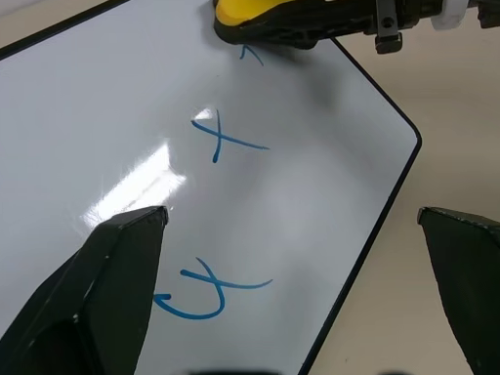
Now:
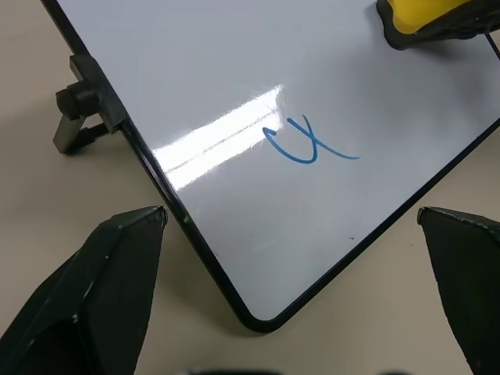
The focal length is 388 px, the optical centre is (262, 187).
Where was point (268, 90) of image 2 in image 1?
hidden
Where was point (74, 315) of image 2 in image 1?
on the gripper
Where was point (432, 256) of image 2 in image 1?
on the gripper
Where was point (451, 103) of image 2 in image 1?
[358, 175]
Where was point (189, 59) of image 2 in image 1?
[54, 255]
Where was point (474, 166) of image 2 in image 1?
[394, 234]
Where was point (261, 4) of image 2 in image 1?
[128, 149]
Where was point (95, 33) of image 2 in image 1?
out of view
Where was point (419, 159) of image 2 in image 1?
[339, 255]
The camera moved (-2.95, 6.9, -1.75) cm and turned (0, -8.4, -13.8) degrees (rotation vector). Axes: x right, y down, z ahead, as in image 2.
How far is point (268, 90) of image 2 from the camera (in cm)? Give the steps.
In image 1: hidden, so can't triangulate
Estimated depth ≈ 19.4 cm
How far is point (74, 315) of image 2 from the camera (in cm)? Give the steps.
In image 1: it moves with the camera, so can't triangulate
Estimated depth ≈ 5.9 cm
